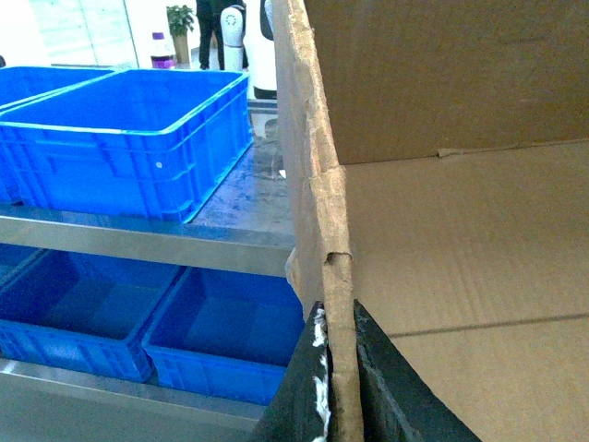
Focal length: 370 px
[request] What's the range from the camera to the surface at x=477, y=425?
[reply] 225 millimeters.
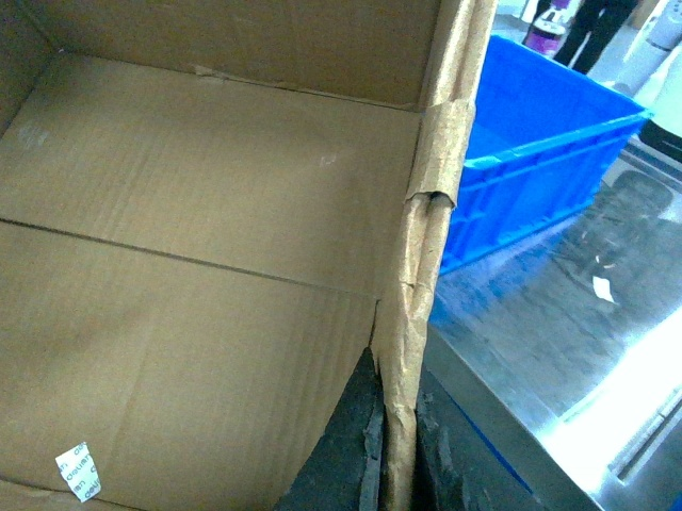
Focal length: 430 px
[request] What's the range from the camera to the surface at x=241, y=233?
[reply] 291 millimeters.
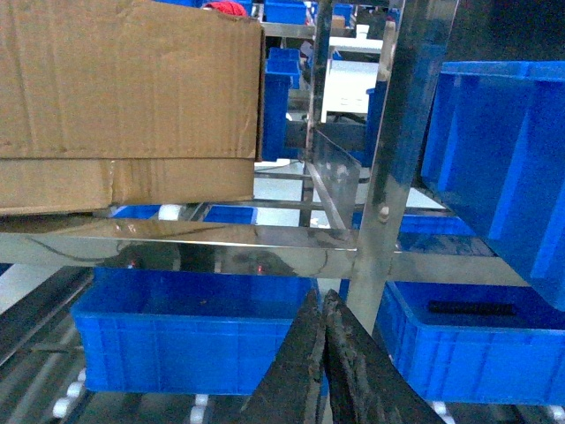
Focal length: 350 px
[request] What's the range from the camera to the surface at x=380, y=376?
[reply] 69 millimeters.
